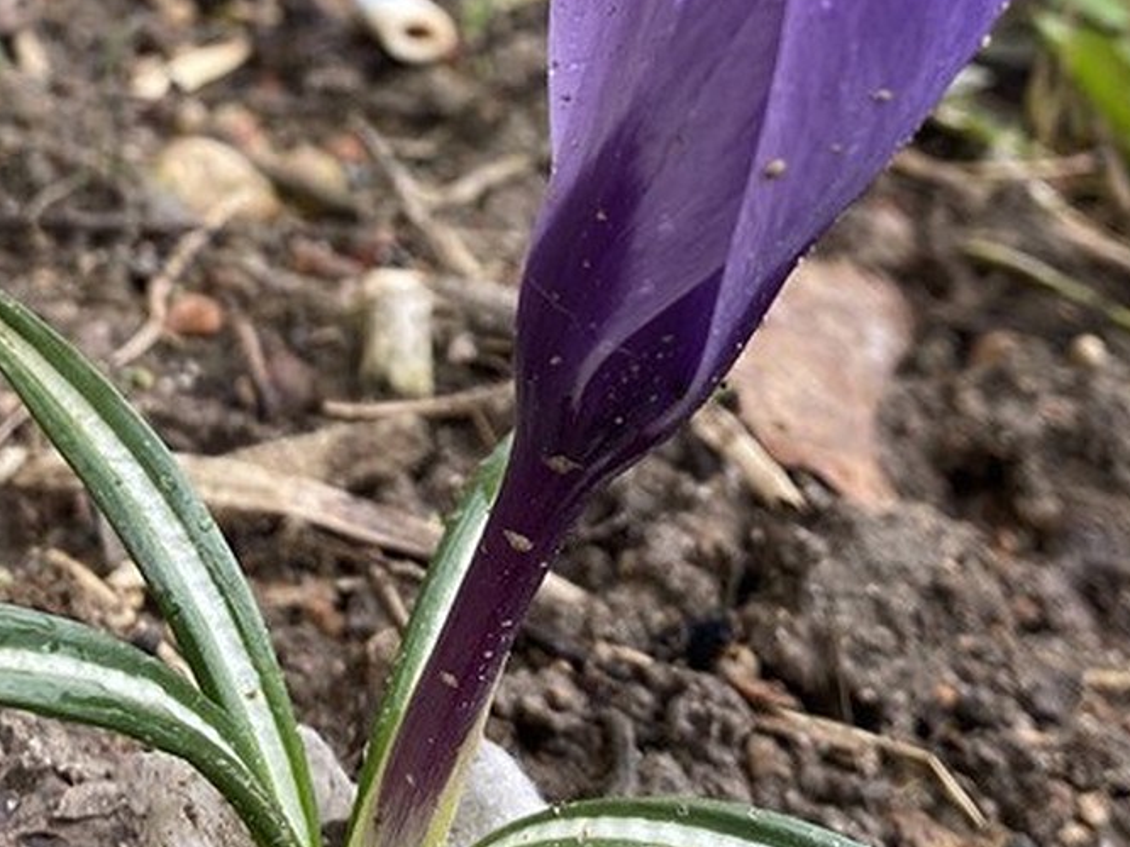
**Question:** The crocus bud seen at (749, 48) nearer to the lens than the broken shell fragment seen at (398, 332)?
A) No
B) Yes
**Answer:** B

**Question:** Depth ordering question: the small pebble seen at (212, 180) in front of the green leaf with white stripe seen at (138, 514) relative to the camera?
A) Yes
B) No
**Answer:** B

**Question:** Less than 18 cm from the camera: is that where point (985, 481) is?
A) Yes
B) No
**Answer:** B

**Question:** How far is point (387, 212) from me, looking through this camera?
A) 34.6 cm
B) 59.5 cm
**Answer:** A

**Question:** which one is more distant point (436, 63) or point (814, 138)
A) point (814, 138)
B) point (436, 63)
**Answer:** B

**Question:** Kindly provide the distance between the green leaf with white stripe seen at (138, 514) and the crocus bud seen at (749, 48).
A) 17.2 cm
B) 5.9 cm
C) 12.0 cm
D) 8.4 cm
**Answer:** B

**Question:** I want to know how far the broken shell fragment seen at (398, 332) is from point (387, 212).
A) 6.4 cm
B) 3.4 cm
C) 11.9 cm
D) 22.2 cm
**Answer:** B

